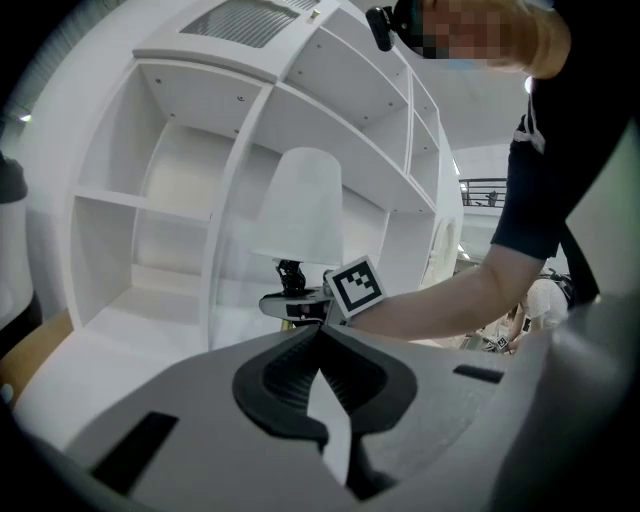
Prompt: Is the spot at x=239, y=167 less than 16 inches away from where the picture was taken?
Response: Yep.

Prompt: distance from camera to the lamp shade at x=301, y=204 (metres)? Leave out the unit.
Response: 0.187

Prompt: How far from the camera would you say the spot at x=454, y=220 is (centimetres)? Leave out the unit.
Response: 124.5

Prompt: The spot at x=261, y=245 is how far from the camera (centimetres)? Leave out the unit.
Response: 18.7

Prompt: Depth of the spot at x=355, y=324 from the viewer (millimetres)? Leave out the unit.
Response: 200

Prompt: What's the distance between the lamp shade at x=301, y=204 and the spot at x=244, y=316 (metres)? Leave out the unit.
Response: 0.361

